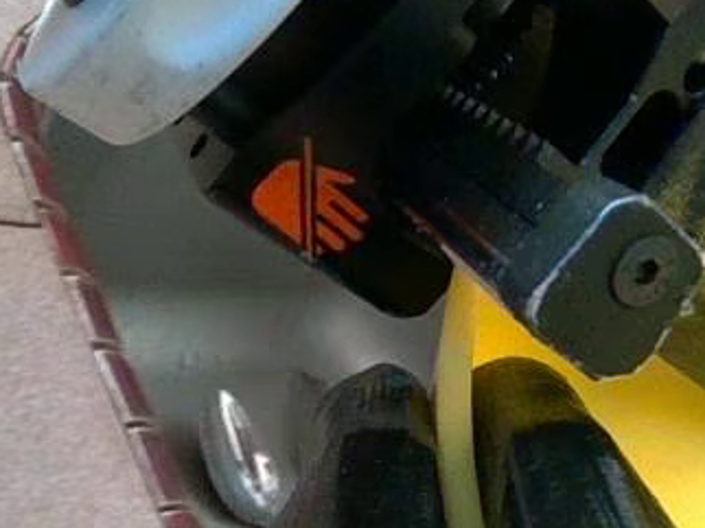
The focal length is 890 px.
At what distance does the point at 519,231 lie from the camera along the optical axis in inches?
2.87

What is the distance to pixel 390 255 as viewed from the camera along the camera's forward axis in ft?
0.281

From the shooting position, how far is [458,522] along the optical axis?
7.2cm

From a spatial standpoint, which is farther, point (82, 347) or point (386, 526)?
point (82, 347)

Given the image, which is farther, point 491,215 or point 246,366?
point 246,366

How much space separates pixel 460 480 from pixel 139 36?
0.148ft

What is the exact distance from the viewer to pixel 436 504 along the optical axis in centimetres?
7.0

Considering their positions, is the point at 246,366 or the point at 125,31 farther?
the point at 246,366

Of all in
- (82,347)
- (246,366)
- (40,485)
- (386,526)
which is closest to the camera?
(386,526)

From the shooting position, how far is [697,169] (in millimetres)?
86

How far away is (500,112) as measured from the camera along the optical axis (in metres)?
0.082

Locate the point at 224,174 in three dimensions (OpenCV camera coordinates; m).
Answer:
(-0.012, -0.008, 0.081)

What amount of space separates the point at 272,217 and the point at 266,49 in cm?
1.6

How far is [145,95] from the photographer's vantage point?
7.3cm

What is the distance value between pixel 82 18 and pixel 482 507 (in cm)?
5.2

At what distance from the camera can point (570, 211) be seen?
0.072 metres

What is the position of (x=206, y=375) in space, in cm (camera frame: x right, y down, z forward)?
(-6.9, 5.3, 41.7)

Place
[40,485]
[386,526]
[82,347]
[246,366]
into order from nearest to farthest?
[386,526]
[40,485]
[82,347]
[246,366]

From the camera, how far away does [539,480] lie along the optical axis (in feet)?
0.228

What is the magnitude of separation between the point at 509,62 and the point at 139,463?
0.123 meters

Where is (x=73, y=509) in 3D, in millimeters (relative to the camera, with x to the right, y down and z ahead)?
(-51, 45, 157)

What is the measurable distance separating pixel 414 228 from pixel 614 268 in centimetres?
2.0

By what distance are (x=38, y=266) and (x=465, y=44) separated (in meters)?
0.140
